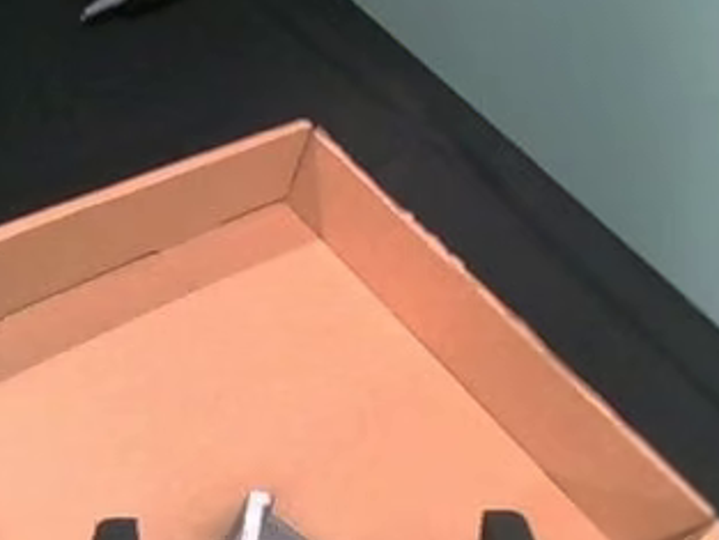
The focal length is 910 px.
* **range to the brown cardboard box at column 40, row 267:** 28.7 cm
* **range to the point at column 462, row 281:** 32.8 cm
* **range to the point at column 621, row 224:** 76.0 cm
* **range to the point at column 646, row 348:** 39.4 cm
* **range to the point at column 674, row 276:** 74.0 cm
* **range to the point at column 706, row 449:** 37.0 cm
